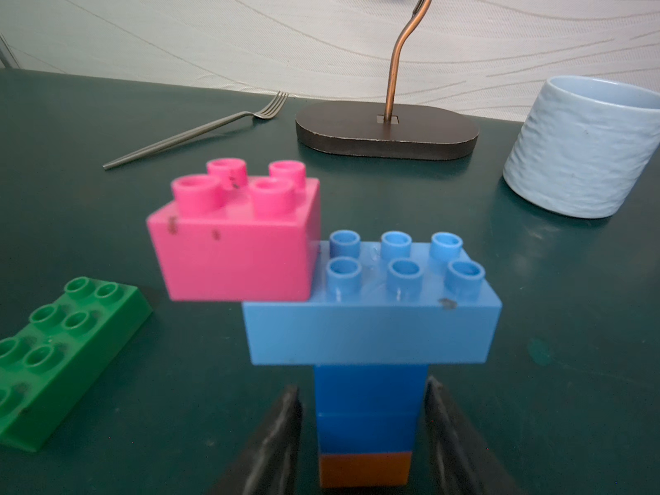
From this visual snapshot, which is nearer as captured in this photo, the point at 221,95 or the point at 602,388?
the point at 602,388

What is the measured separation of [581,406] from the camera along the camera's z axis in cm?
12.5

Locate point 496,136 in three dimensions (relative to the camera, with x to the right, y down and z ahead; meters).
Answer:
(0.237, -0.146, 0.369)

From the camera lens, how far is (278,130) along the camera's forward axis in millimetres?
375

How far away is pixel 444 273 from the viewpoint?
0.069 metres

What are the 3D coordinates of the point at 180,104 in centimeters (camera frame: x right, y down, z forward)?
(-22.2, -20.0, 43.7)

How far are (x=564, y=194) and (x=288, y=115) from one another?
13.89 inches

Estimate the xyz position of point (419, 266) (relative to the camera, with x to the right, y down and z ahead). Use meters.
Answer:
(0.023, 0.004, 0.068)

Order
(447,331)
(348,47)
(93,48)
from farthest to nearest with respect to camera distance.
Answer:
1. (93,48)
2. (348,47)
3. (447,331)

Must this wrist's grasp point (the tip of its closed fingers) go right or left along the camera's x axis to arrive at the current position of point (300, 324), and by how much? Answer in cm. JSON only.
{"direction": "left", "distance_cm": 1.6}

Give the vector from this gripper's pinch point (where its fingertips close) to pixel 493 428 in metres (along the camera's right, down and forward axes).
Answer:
(0.065, 0.028, 0.025)

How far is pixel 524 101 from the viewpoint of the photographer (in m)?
0.388

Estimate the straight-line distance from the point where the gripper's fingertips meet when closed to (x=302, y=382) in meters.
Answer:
0.051

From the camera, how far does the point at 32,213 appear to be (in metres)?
0.241

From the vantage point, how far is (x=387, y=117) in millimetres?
333

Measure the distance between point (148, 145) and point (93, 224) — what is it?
140 mm

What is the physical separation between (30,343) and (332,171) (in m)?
0.239

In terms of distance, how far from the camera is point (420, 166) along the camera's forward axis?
1.005 ft

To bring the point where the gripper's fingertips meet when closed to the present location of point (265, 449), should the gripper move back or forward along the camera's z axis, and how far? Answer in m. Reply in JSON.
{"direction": "back", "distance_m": 0.023}

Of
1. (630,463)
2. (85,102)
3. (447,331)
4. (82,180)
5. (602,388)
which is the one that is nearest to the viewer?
(447,331)

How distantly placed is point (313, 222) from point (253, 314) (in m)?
0.024

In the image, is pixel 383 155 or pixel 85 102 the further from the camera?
pixel 85 102

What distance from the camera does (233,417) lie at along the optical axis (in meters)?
0.129

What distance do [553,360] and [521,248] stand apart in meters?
0.092

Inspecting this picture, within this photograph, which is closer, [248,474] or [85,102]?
[248,474]

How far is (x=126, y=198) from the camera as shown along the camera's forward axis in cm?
25.7

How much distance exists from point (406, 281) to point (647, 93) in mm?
310
